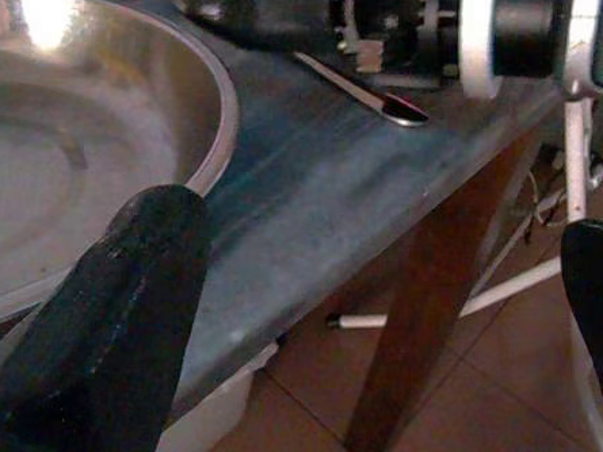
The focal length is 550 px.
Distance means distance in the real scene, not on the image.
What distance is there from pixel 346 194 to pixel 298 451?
29.39 inches

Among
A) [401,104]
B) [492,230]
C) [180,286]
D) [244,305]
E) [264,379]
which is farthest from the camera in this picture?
[264,379]

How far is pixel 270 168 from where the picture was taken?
0.624 feet

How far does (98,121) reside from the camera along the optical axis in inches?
7.66

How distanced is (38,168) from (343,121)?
108 millimetres

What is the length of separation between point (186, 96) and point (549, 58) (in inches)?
4.86

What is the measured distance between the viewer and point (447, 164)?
0.204m

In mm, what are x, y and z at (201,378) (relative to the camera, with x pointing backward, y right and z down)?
(-138, -24, 37)

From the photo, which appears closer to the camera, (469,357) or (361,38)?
(361,38)

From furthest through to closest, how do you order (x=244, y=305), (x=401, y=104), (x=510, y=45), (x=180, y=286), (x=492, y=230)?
(x=492, y=230) → (x=401, y=104) → (x=510, y=45) → (x=244, y=305) → (x=180, y=286)

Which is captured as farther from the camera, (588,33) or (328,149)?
(328,149)

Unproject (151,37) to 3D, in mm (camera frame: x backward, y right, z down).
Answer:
(-194, -53, -67)

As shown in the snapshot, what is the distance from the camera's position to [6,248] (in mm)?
153

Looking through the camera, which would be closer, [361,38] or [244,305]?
[244,305]

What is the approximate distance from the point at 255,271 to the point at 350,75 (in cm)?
11.8

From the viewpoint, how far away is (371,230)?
0.577 feet

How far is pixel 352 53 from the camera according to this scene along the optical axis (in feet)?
0.641

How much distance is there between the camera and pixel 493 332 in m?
1.038

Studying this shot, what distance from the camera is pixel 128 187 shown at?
0.577 feet

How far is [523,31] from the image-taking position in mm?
170

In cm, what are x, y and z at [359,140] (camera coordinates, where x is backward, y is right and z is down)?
(-20.7, 2.2, -3.3)

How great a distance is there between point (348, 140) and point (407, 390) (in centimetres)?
52.9
